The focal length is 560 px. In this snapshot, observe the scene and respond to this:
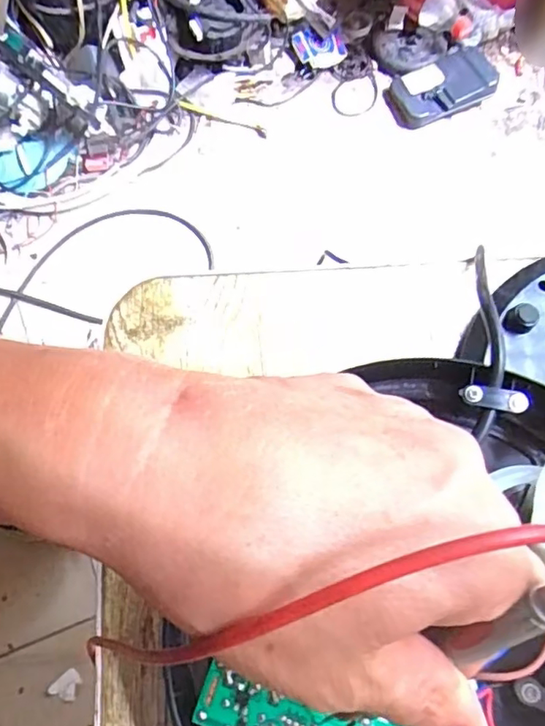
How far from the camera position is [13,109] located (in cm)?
84.2

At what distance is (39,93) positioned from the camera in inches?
33.82

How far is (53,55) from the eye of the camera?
0.911m

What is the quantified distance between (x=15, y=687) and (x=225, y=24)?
987 millimetres

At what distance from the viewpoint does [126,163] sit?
918mm

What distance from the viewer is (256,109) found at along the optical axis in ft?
3.206

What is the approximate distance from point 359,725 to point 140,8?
3.353ft

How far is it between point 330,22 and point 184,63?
0.263 metres

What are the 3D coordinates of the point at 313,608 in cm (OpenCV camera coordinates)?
(0.8, 4.7, 10.7)

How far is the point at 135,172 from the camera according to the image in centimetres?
91.7

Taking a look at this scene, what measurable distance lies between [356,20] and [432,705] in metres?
1.130

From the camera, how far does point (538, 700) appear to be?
0.761 ft

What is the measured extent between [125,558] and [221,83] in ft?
3.231

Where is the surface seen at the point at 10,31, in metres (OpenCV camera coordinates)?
(-0.421, -0.532, 0.894)

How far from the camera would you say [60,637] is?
2.238 feet

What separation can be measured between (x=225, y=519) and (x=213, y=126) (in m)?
0.948

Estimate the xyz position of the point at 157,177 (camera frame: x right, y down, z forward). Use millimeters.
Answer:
(-192, -309, 926)

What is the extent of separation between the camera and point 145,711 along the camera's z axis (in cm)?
25.0

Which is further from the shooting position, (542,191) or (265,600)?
(542,191)

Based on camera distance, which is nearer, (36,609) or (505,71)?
(36,609)

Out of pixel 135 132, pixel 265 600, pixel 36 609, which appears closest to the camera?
pixel 265 600

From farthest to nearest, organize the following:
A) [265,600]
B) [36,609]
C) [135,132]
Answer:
[135,132]
[36,609]
[265,600]

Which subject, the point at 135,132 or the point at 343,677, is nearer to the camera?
the point at 343,677
